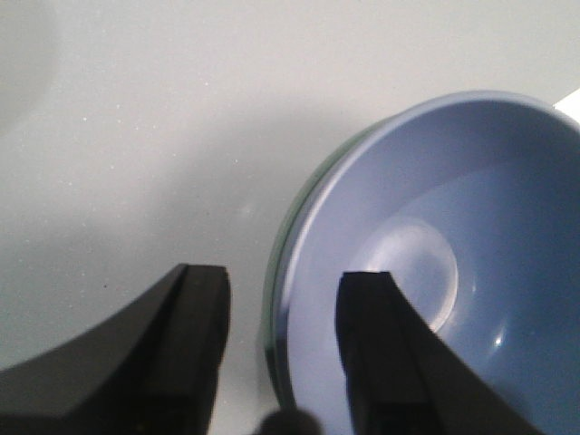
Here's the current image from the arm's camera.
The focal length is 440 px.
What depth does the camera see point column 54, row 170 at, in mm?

The estimated depth of point column 54, row 170 from the camera is 175 millimeters.

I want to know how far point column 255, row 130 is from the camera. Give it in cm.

Point column 255, row 130 has a depth from the camera of 19.4 centimeters.

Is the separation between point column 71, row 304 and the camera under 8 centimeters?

no

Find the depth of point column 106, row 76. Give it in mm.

Point column 106, row 76 sits 181 millimeters from the camera.

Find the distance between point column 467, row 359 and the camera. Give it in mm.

Looking through the camera, point column 467, row 359 is about 179 millimeters away.

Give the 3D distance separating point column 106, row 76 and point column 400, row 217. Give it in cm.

The real-world distance between point column 106, row 76 and point column 400, row 217 is approximately 13.2 centimeters.

